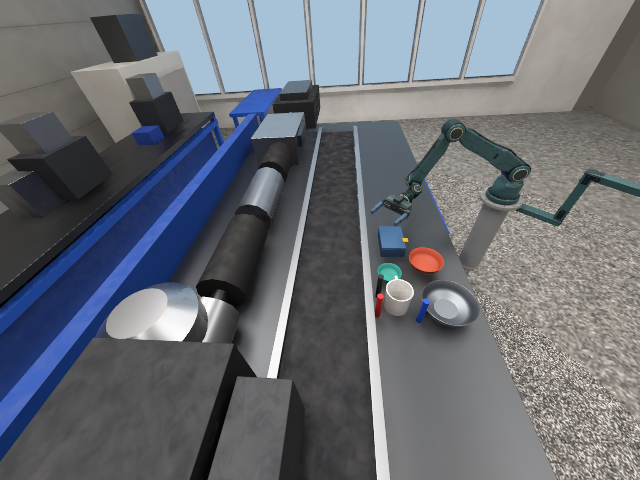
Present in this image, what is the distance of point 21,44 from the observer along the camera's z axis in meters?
2.395

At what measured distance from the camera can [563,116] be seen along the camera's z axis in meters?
4.181

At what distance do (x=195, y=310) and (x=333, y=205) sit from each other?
85.2cm

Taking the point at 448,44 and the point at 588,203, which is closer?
the point at 588,203

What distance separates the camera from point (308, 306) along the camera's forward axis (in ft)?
2.925

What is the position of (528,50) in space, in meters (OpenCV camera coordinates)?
(3.191, -2.900, 3.810)

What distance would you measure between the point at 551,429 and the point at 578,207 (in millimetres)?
2264

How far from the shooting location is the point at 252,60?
161.33 inches

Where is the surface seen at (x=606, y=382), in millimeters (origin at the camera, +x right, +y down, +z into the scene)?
(1613, 802, 1402)

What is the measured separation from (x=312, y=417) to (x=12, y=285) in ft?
5.374

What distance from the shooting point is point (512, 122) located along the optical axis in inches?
163.35

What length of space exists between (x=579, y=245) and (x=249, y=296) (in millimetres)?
2761

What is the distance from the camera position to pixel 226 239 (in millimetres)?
991

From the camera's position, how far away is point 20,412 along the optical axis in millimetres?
580

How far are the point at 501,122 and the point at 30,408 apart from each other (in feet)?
18.707

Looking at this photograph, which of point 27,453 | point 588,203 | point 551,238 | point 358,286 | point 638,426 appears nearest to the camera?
point 27,453

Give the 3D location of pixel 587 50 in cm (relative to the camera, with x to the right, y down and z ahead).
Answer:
(404.0, -286.2, 376.0)

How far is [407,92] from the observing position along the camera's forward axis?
4.312 m

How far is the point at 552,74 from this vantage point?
13.097 feet

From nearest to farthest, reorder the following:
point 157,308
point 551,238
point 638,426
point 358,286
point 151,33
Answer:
point 157,308, point 358,286, point 638,426, point 551,238, point 151,33

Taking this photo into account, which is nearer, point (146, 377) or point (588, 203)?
point (146, 377)

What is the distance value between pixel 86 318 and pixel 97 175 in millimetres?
1608

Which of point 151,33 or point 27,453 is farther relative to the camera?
point 151,33
